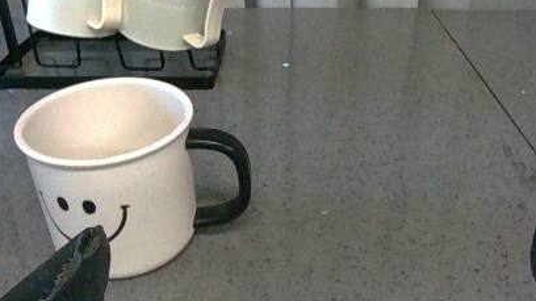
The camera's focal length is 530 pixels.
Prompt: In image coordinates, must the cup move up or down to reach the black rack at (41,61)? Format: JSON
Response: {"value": "up"}

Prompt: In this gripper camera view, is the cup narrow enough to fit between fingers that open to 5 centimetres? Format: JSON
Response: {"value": false}

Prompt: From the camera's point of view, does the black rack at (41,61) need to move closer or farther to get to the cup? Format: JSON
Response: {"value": "closer"}

